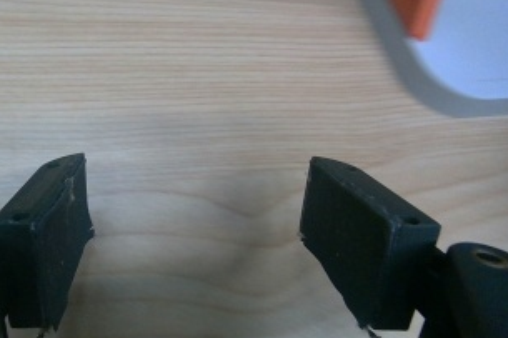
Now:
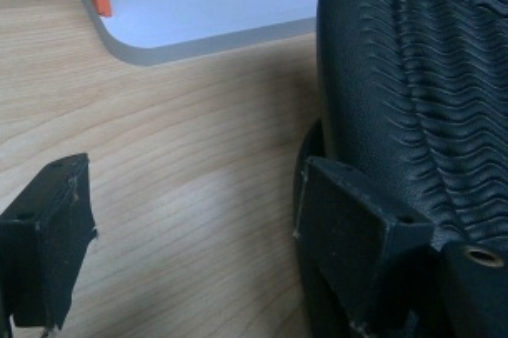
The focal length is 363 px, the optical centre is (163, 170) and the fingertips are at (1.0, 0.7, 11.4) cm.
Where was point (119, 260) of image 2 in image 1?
out of view
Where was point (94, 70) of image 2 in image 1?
[388, 111]
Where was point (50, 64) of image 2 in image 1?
[333, 91]
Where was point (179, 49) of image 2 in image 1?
[505, 103]
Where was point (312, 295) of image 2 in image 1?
out of view
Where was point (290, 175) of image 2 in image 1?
out of view
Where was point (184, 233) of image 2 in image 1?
out of view
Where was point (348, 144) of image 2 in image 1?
out of view
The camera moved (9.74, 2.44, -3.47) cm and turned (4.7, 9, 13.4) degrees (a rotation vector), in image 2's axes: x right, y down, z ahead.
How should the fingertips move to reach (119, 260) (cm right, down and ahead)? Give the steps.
Match in image 1: out of view, so can't triangulate
Estimated depth ~ 14.2 cm
Right of the camera = (x - centre x) * depth / focal length = (119 - 163) * 14.2 / 363 = -1.7 cm
Down from the camera = (y - centre y) * depth / focal length = (260 - 170) * 14.2 / 363 = 3.5 cm
Offset = (right, down, depth) - fingertips = (-1.7, 3.5, 14.2) - (1.0, 0.7, 11.4) = (-2.7, 2.8, 2.8) cm
Between the fingers? no
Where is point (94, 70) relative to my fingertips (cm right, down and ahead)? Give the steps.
Match in image 1: (388, 111)
Lens distortion: small
Without the rotation = (388, 111) rotated by (-4.7, -9, -13.4) degrees = (299, 105)
Shift in x = 299 - 94 = 205 px
Pixels from centre = 299 - 163 = 136 px
Depth = (focal length * move right - pixels from centre * move ahead) / shift = (363 * 9.74 - 136 * (-3.47)) / 205 = (3535.62 - (-471.92)) / 205 = 4007.54 / 205 = 19.5 cm
Right of the camera = (x - centre x) * depth / focal length = (94 - 163) * 19.5 / 363 = -3.7 cm
Down from the camera = (y - centre y) * depth / focal length = (70 - 170) * 19.5 / 363 = -5.4 cm
Offset = (right, down, depth) - fingertips = (-3.7, -5.4, 19.5) - (1.0, 0.7, 11.4) = (-4.7, -6.1, 8.1) cm
Between the fingers? no
